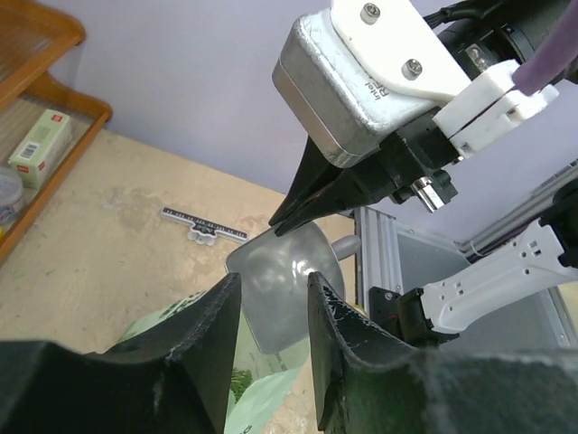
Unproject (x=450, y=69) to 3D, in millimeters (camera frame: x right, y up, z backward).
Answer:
(46, 44, -102)

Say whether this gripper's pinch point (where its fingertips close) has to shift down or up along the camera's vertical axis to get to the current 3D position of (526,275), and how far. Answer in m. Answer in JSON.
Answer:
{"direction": "down", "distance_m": 0.035}

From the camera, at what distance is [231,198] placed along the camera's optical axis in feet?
2.169

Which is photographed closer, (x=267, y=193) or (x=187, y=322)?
(x=187, y=322)

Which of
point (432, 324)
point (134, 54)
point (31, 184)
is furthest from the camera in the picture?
point (134, 54)

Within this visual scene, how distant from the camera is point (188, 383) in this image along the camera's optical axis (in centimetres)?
6.7

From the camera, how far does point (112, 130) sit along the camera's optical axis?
0.671m

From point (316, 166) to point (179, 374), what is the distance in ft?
0.474

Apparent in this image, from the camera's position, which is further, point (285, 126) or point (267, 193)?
point (267, 193)

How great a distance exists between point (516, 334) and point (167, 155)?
31.97 inches

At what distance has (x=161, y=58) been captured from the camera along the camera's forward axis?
561 mm

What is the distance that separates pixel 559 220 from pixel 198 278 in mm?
468

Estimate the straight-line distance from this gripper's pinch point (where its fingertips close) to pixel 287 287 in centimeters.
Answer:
11.4

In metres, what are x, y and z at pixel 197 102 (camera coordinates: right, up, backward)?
(-0.169, 0.206, -0.615)

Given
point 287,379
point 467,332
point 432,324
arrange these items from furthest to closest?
point 467,332 > point 432,324 > point 287,379

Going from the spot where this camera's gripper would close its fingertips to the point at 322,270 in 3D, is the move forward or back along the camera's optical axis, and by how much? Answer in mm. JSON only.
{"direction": "forward", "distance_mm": 124}

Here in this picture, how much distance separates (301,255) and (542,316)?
0.827 meters

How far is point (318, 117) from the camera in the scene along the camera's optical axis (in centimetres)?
10.1

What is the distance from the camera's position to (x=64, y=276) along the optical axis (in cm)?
47.1

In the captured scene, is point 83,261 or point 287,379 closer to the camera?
point 287,379

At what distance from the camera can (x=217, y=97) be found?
1.979ft

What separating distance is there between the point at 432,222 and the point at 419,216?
0.038 metres

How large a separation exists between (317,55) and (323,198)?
114 millimetres

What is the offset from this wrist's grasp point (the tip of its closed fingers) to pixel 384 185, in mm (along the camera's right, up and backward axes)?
(47, 40, -3)

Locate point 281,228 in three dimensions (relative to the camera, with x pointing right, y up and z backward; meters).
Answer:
(-0.009, -0.006, -0.246)

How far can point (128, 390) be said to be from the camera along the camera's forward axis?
48 millimetres

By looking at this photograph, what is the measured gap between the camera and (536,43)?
15.5 cm
